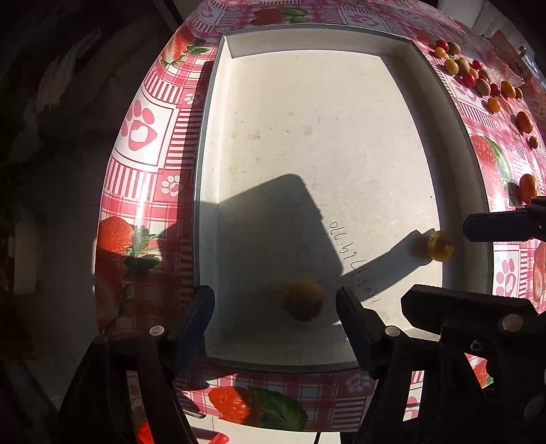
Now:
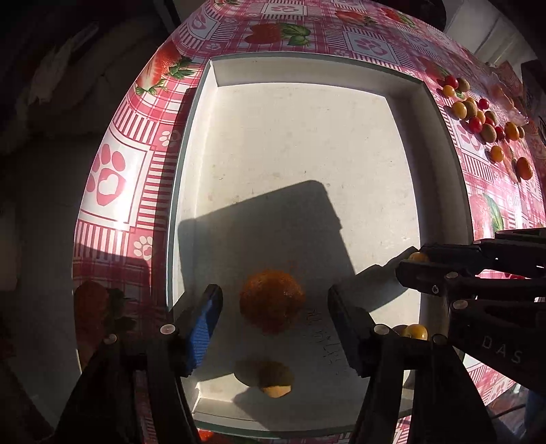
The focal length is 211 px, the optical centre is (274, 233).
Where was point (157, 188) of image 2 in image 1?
[184, 136]
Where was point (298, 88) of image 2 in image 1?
[303, 54]
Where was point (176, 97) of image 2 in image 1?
[196, 69]
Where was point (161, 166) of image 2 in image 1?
[187, 119]
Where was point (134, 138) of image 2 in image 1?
[161, 99]
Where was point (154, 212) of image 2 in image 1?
[181, 155]
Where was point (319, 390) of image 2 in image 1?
hidden
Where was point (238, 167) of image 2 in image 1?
[256, 112]
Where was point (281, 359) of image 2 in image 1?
[307, 282]
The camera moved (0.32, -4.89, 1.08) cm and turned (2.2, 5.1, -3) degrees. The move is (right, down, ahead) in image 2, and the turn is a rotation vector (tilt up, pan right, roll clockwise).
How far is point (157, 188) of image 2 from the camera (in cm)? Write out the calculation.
Same point in image 1: (184, 136)
Lens distortion: too large to triangulate
Depth ≈ 14.7 cm
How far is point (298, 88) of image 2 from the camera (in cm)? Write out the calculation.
Same point in image 1: (303, 54)
Lens distortion: too large to triangulate
Depth ≈ 16.4 cm
